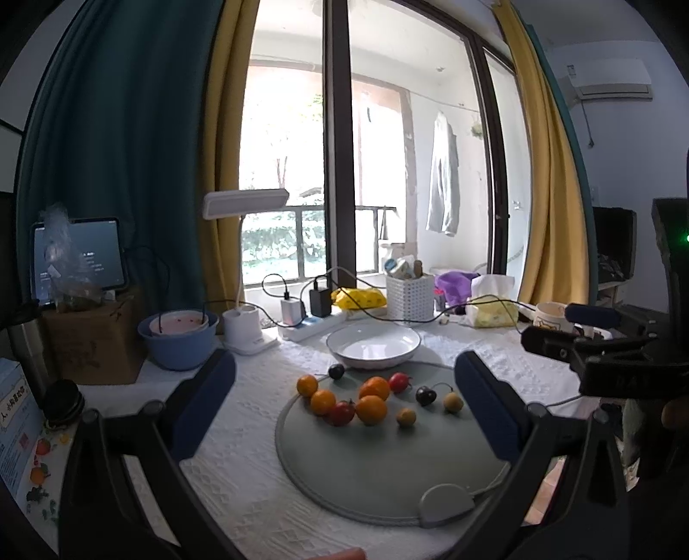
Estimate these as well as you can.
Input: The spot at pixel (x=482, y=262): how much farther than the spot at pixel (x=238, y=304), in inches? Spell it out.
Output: Fifty-nine inches
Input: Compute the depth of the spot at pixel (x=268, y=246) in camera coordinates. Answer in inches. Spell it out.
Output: Eighty-two inches
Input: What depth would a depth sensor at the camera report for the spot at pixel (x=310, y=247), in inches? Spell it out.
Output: Eighty-eight inches
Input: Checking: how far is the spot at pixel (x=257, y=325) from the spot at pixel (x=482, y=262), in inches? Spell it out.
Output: Eighty-one inches
